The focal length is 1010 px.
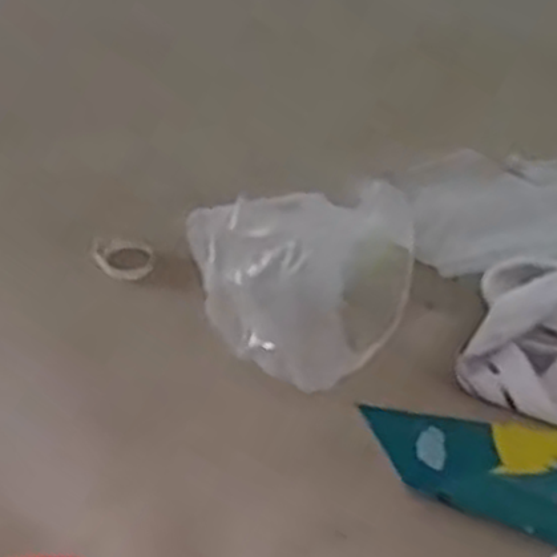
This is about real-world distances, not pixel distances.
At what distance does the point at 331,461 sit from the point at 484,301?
1.304 ft

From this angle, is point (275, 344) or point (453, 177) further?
point (453, 177)

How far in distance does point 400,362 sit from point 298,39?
165.2 cm

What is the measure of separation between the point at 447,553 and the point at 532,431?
26.2 cm

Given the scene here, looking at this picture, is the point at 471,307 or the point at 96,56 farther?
the point at 96,56

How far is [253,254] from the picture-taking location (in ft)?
4.770

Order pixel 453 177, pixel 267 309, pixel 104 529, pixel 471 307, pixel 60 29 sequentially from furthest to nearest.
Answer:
pixel 60 29
pixel 453 177
pixel 471 307
pixel 267 309
pixel 104 529

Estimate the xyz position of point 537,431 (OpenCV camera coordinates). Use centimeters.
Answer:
(37.5, 22.1, 145.4)

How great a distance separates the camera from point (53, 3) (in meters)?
2.723

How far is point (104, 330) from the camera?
1.599 meters

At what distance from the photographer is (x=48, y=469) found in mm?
1387

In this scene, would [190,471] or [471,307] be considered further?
[471,307]

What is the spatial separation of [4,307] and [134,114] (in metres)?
1.130

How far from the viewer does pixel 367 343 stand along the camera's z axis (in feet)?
5.010

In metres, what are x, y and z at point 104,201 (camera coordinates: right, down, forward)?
(-0.302, -0.133, 1.754)

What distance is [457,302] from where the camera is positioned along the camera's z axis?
1.618 meters

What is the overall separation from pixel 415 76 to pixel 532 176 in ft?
3.668

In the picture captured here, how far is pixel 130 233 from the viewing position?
5.631ft

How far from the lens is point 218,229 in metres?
1.510

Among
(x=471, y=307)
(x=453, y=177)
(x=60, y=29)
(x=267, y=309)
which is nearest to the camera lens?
(x=267, y=309)

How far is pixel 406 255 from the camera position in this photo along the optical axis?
4.986 ft

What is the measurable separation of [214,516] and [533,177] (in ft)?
3.035

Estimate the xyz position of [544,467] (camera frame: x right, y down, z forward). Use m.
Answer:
(0.368, 0.261, 1.388)
